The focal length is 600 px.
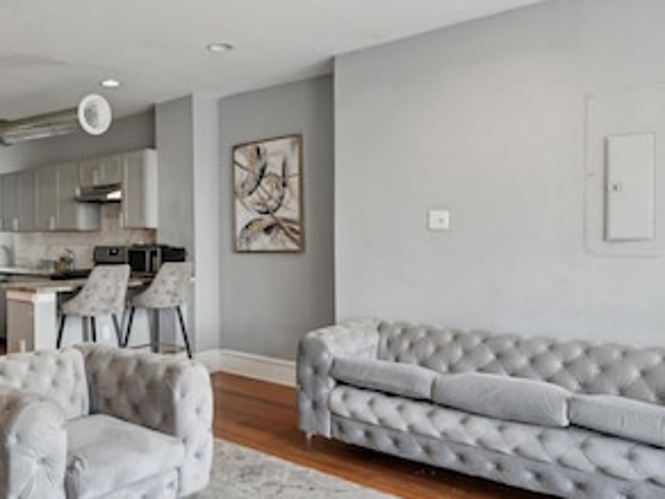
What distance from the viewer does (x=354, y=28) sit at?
3927mm

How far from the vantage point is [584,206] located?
3756 mm

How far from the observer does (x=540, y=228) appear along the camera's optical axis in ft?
12.7

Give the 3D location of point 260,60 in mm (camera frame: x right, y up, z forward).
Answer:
(-568, 1396, 4474)

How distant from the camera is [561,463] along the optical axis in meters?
3.00

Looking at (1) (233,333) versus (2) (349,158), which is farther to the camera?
(1) (233,333)

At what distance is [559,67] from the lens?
12.5 ft

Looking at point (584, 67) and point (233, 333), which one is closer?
point (584, 67)

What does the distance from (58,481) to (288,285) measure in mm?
3349

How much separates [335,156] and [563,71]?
148cm

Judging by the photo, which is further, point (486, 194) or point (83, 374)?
point (486, 194)

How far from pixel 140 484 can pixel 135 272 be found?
3.28m

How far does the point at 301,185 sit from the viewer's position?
16.7 ft

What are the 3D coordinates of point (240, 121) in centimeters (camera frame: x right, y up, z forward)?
(-87, 115, 542)

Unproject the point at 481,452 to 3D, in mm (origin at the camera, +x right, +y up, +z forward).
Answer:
(660, -975, 3150)

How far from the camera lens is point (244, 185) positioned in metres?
5.38

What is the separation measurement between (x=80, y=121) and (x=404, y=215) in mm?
2819

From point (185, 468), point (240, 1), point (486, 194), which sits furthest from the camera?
point (486, 194)

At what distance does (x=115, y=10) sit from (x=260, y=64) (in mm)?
1512

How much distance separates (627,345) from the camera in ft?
11.9

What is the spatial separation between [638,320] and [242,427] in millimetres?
2318

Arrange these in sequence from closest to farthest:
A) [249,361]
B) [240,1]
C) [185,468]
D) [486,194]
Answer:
[185,468] → [240,1] → [486,194] → [249,361]

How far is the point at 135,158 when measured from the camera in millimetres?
5618
